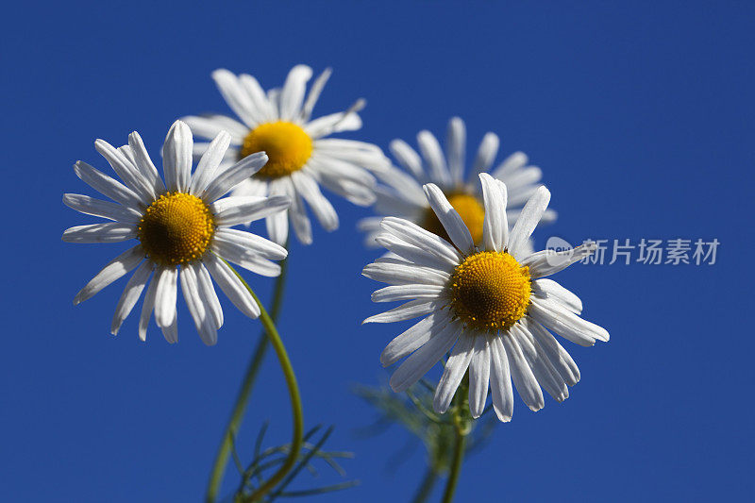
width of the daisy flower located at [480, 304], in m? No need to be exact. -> 0.04 metres.
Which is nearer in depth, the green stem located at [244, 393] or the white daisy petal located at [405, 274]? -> The white daisy petal.
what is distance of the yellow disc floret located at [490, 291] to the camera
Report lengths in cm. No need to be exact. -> 17 centimetres.
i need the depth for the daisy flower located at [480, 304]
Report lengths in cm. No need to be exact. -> 17 centimetres.
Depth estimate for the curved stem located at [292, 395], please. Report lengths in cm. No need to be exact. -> 17 centimetres.
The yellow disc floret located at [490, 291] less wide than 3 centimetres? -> Yes.
